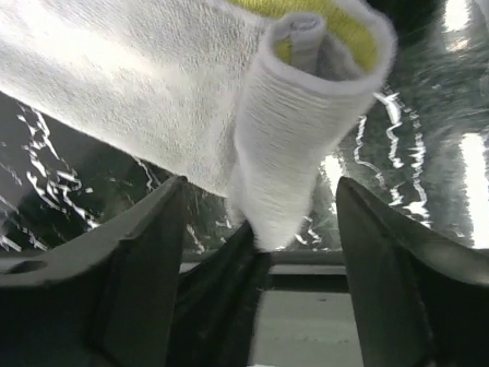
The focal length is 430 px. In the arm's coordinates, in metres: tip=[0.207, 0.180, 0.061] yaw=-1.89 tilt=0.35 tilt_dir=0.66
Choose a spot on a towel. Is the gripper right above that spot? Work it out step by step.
Towel: at (156, 21)
Spot straight below the gripper: (275, 155)
Offset right in the image ≈ -0.061 m
Offset up in the image ≈ 0.034 m
Image right, in the arm's axes = (cos(yaw), sin(yaw)) = (cos(-1.89), sin(-1.89)) = (-0.314, -0.949)
Image up, in the arm's axes = (-sin(yaw), cos(yaw)) = (0.949, -0.314)
Move = offset right * image right + offset up * image up = -0.061 * (-0.314, -0.949) + 0.034 * (0.949, -0.314) = (0.051, 0.047) m
Goal = tip + move = (0.207, 0.180) + (0.051, 0.047) = (0.258, 0.227) m
Length of the move = sqrt(0.051^2 + 0.047^2) = 0.069 m
Lined up (within 0.02 m)? 0.069 >= 0.02, so no
